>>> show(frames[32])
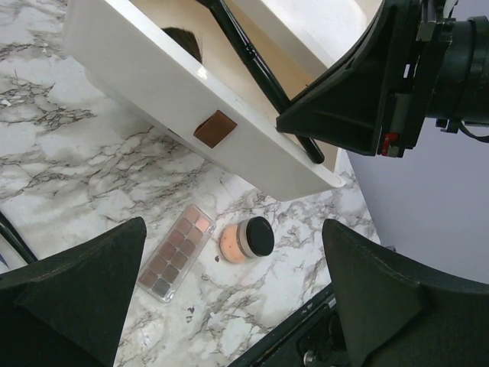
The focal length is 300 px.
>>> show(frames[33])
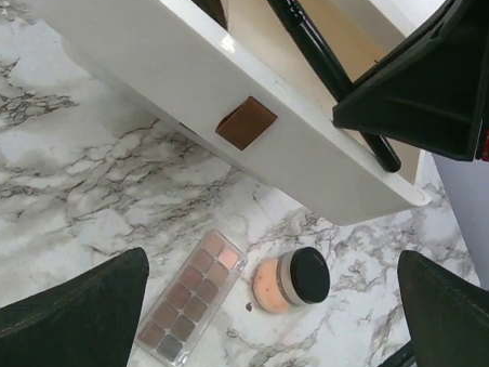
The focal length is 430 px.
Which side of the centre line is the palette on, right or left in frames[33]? left
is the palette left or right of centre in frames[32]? left
